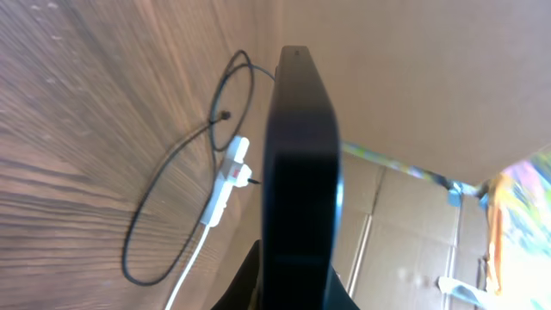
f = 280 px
I'm trying to figure out if the surface at 398,214 or the surface at 250,108 is closer to the camera. Which? Answer in a sentence.
The surface at 250,108 is closer to the camera.
Please give distance of the surface at 250,108 from the surface at 362,287. Answer in a sentence.
My estimate is 71.1 centimetres.
Straight-line distance, the surface at 193,25 to the surface at 242,220? Answer in a sentence.
That's roughly 80.1 centimetres.
Which of the surface at 266,89 or the surface at 193,25 is the shorter distance from the camera? Answer in a sentence.
The surface at 193,25 is closer to the camera.
